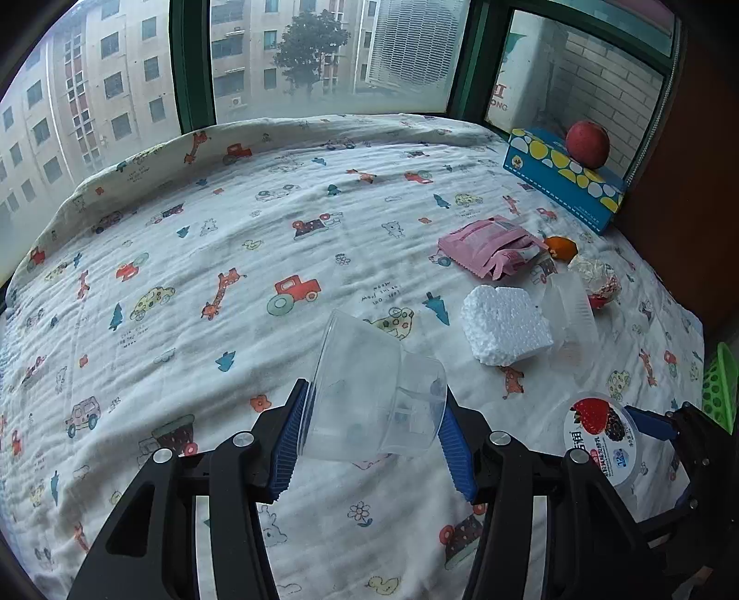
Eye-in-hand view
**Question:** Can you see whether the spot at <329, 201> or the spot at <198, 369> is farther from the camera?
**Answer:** the spot at <329, 201>

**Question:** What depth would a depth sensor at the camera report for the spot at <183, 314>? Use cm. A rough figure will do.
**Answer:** 20 centimeters

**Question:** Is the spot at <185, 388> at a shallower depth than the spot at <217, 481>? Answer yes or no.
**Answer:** no

